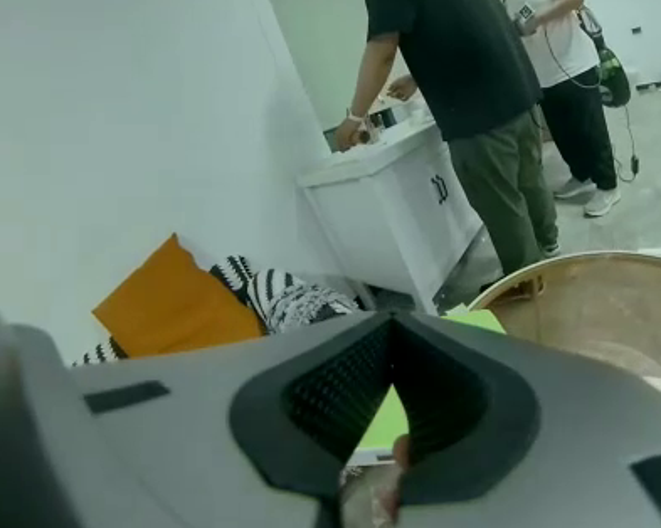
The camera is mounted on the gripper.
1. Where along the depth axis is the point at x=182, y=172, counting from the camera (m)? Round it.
0.90 m
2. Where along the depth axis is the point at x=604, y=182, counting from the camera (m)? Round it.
0.83 m
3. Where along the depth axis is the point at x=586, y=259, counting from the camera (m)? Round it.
0.40 m
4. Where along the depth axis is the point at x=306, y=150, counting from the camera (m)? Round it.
1.14 m
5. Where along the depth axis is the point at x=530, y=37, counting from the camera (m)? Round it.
0.65 m
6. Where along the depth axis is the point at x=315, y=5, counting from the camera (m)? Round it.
1.11 m
